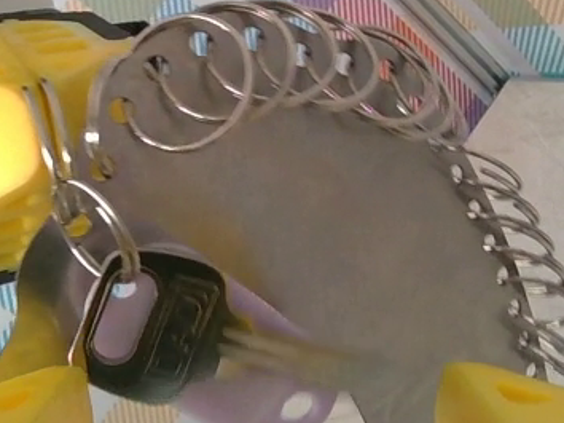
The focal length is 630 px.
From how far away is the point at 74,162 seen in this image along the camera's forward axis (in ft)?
0.31

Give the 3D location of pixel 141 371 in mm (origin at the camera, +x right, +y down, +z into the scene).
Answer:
(-22, 25, 98)

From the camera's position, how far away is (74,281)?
0.10 m

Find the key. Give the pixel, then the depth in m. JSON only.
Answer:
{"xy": [155, 328], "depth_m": 0.097}

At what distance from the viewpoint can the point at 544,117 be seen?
773 millimetres

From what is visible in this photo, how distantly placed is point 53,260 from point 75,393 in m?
0.03

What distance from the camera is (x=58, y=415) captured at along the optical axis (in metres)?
0.08

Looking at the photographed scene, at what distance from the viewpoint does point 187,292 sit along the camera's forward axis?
0.10 metres

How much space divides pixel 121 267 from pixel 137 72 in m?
0.03

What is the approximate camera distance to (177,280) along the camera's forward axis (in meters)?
0.10

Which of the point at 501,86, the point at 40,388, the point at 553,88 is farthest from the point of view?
the point at 501,86

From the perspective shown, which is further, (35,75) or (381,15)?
(381,15)

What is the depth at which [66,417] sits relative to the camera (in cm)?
8.5

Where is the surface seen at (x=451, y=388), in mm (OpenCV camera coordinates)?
(23, 24, 90)

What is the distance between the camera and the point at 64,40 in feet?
0.41

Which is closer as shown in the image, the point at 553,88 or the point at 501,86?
the point at 553,88

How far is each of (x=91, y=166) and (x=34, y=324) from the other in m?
0.03
